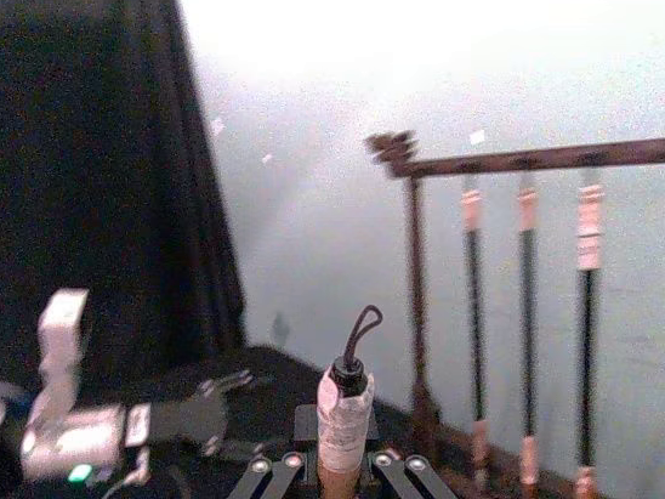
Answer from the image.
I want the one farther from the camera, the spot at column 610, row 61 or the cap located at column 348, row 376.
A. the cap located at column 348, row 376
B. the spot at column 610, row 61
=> B. the spot at column 610, row 61
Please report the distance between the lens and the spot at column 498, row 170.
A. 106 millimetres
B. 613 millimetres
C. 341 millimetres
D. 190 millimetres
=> C. 341 millimetres
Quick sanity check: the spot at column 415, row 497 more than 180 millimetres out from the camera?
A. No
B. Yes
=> A. No
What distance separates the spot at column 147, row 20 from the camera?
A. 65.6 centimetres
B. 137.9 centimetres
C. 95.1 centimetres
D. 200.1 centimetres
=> C. 95.1 centimetres
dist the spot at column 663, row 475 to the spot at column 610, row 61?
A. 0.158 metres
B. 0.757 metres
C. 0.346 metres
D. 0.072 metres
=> C. 0.346 metres
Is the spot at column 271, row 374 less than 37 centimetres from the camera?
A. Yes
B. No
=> B. No
